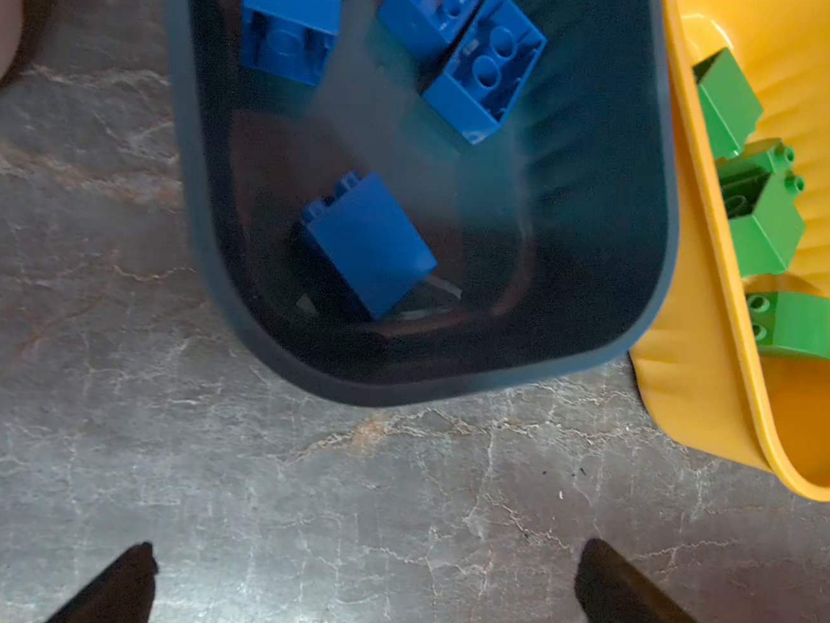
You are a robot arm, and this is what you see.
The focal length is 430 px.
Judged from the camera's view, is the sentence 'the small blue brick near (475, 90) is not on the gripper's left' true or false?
true
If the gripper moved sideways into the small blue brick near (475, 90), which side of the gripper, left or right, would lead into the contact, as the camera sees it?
right
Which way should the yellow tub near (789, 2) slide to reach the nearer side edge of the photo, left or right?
right
